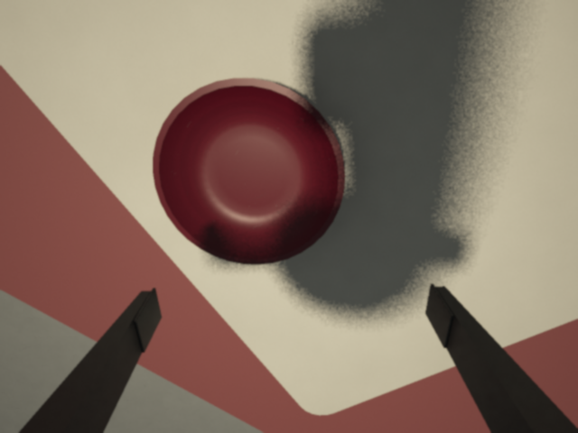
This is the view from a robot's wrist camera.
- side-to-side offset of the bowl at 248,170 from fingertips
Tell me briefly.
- 2.2cm left, approximately.
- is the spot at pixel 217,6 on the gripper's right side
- no
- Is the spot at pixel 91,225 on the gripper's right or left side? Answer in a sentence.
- I'd say left.
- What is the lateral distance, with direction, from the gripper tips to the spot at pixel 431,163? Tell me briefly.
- 6.9cm right, roughly.
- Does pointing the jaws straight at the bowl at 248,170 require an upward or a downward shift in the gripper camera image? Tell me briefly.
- Up, in its own frame.
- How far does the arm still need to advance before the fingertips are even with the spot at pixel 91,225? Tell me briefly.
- Roughly 7.9cm ahead of the tips.
